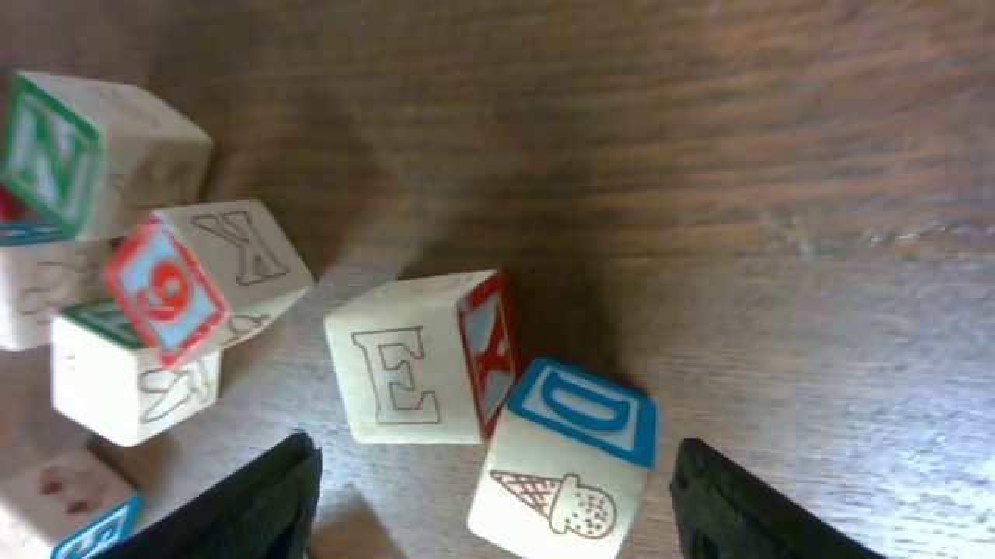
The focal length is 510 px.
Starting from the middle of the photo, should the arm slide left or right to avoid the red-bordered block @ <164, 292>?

right

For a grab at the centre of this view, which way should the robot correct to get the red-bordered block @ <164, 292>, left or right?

left

